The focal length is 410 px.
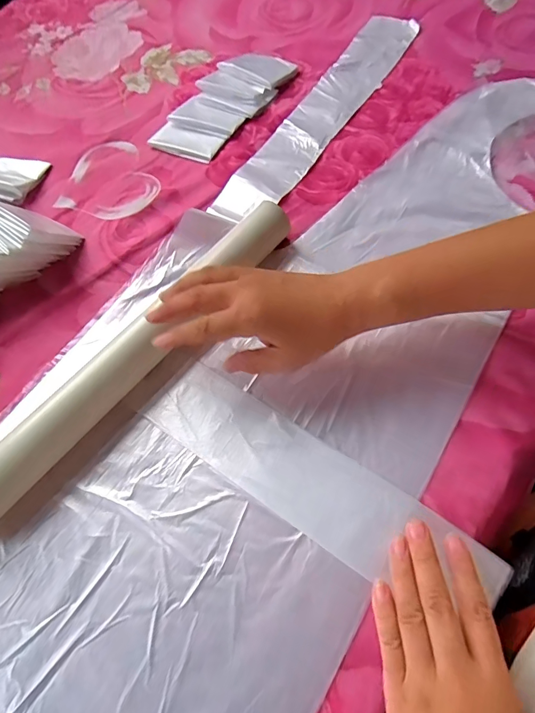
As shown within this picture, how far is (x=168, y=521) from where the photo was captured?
292mm

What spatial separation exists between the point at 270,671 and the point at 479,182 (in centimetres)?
45.3

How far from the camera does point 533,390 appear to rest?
317 millimetres

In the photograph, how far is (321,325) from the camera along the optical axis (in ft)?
0.91

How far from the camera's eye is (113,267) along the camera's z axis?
1.309ft

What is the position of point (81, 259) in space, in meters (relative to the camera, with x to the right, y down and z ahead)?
(-0.187, -0.098, 0.408)

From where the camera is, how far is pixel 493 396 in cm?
31.7

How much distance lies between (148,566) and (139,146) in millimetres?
438

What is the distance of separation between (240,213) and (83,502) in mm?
298

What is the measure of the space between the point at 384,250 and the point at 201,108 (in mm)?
287

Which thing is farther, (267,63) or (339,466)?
(267,63)

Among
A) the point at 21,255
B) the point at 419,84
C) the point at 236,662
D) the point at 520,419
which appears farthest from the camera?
the point at 419,84

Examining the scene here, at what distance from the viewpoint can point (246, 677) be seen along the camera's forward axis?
0.25 m

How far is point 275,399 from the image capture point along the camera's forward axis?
1.077 feet

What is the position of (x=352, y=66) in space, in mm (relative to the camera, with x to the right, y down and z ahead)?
(106, -363, 509)

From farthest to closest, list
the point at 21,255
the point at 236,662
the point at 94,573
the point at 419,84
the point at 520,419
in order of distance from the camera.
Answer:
1. the point at 419,84
2. the point at 21,255
3. the point at 520,419
4. the point at 94,573
5. the point at 236,662

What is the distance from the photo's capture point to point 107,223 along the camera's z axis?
1.394 ft

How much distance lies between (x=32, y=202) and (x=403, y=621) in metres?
0.51

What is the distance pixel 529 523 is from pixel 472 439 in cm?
11.4

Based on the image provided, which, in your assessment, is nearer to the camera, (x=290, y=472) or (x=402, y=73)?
(x=290, y=472)

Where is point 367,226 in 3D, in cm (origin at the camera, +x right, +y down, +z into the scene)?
(9.7, -12.7, 39.5)

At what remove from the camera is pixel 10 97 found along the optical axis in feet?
1.75
